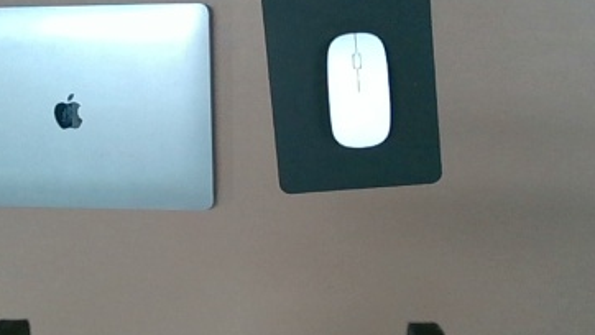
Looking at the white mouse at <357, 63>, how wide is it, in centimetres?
6.0 cm

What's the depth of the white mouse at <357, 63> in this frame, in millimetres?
627 mm

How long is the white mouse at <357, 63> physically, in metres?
0.112 m

